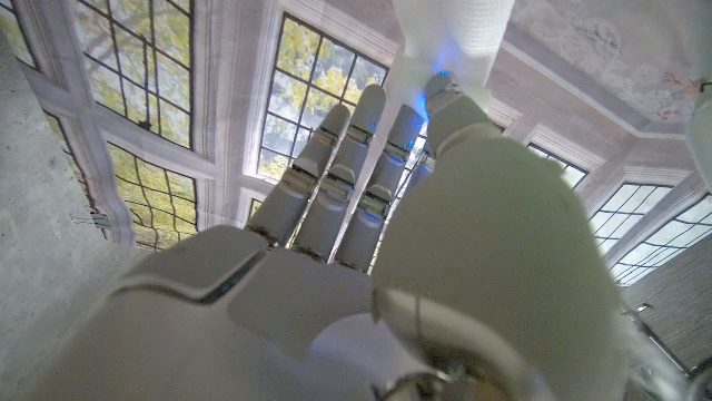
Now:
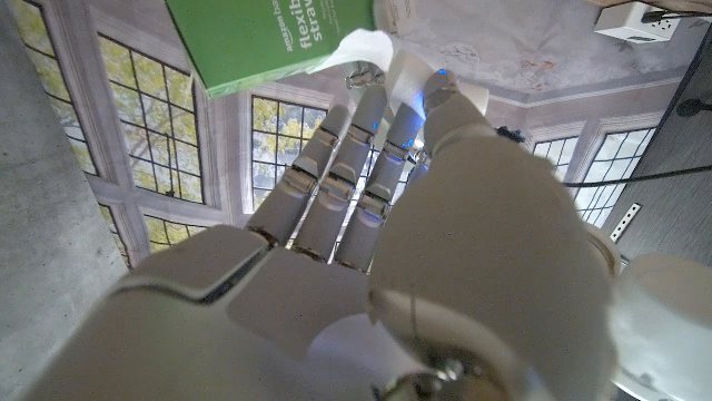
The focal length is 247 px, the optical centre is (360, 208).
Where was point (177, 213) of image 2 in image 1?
[153, 152]
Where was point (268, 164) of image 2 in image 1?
[288, 122]
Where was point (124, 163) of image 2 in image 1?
[76, 62]
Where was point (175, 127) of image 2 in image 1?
[157, 30]
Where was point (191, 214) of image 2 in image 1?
[174, 158]
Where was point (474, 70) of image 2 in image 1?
[604, 69]
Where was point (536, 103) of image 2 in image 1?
[652, 134]
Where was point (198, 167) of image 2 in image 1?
[188, 100]
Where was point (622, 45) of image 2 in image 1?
out of view
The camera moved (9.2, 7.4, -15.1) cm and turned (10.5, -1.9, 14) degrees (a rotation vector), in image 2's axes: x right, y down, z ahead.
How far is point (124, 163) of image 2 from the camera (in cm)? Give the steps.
In image 1: (76, 62)
Lens distortion: small, but non-square pixels can throw off triangulation
Depth by eye ~ 57.9 cm
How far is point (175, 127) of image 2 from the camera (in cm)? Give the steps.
In image 1: (157, 30)
Lens distortion: small, but non-square pixels can throw off triangulation
Depth by eye ~ 54.9 cm
